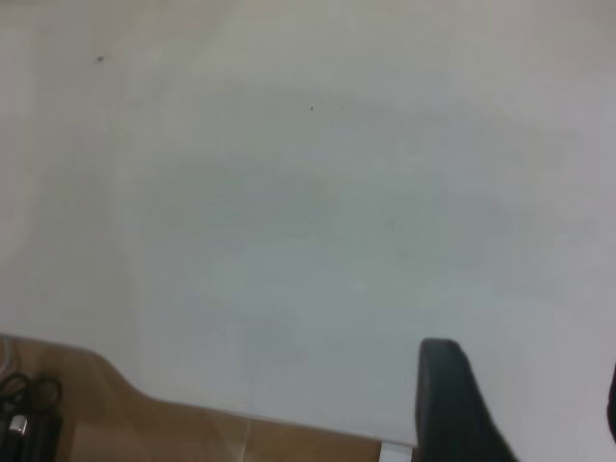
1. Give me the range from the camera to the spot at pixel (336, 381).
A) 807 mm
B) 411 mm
B
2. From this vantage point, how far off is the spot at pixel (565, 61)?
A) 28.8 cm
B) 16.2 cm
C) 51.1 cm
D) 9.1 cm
C
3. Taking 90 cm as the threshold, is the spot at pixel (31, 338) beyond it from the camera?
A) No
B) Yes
A
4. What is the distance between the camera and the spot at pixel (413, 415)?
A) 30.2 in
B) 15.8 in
B
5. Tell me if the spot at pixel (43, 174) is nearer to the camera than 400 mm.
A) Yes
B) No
B
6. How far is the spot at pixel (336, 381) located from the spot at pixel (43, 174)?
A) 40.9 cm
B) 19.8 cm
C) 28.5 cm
C
